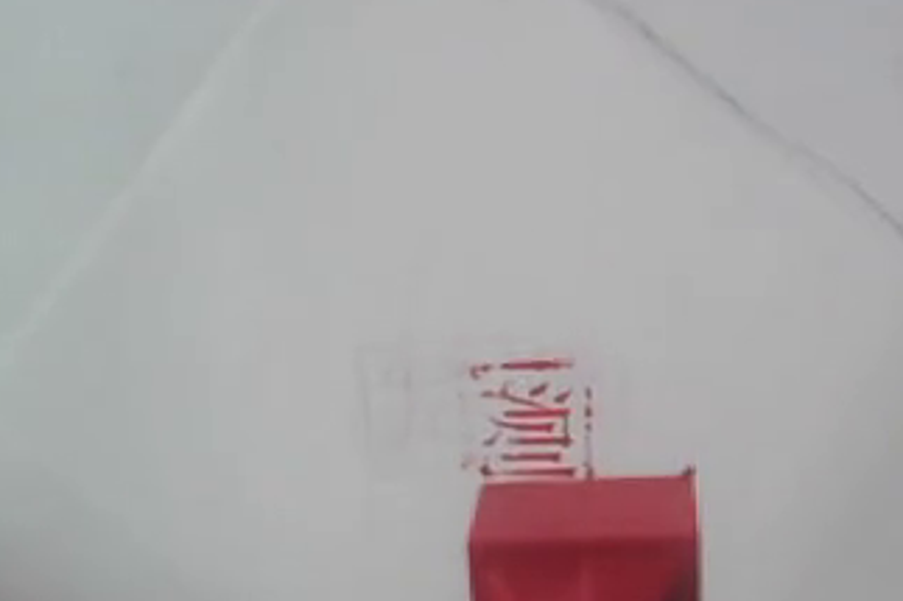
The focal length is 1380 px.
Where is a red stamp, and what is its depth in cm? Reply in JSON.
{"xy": [529, 401], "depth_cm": 20.6}
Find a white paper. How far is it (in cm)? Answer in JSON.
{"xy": [437, 177], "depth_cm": 20.0}
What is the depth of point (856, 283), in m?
0.198
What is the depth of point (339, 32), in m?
0.197
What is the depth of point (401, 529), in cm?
21.2
